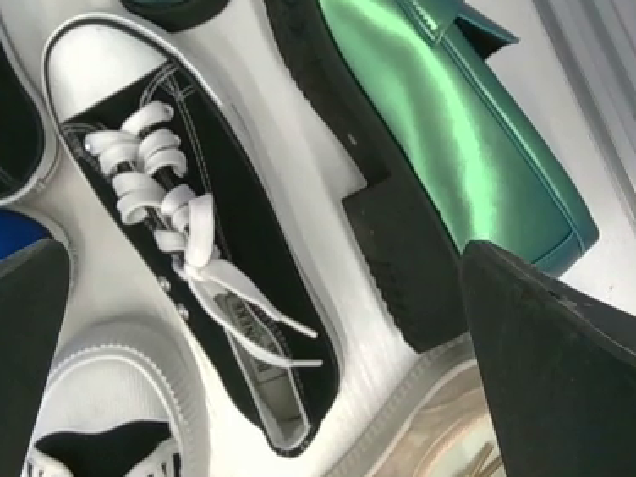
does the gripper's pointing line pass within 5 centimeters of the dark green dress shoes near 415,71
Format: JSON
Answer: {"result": false}
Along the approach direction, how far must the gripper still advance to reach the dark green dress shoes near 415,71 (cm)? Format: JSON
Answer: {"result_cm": 13.8}
